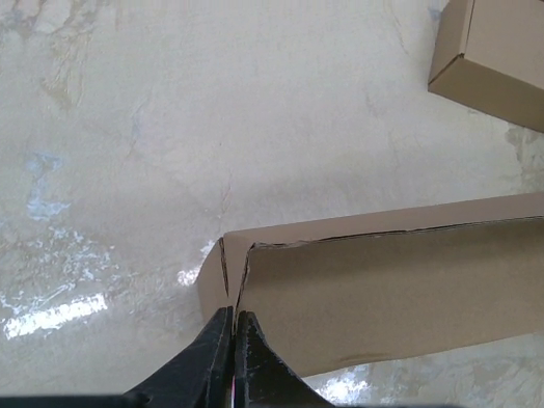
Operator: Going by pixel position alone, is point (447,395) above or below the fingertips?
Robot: below
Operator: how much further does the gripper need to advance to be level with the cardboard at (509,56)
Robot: 29.6 centimetres
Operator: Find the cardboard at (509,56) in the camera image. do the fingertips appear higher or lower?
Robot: lower
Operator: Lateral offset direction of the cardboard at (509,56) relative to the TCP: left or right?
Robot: right
